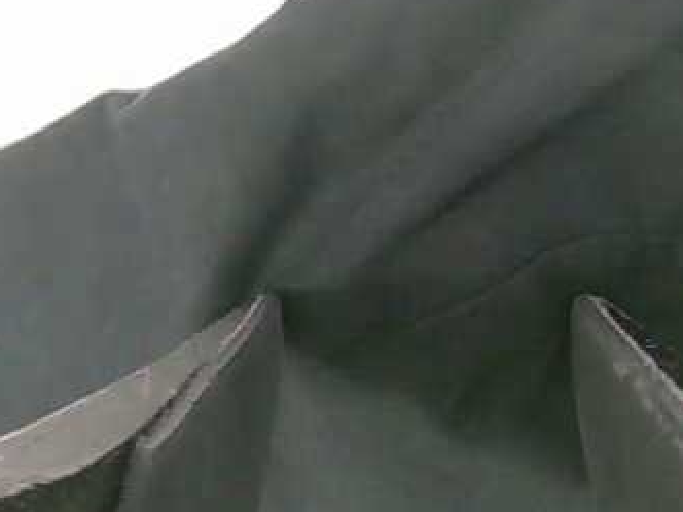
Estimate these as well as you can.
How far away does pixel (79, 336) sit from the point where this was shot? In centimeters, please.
Approximately 17.5 cm.
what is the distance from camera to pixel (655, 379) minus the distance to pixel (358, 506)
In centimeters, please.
Approximately -7.1 cm.
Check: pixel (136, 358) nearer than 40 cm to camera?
Yes.
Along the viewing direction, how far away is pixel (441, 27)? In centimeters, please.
Approximately 13.3 cm.
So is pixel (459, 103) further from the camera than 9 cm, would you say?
Yes.
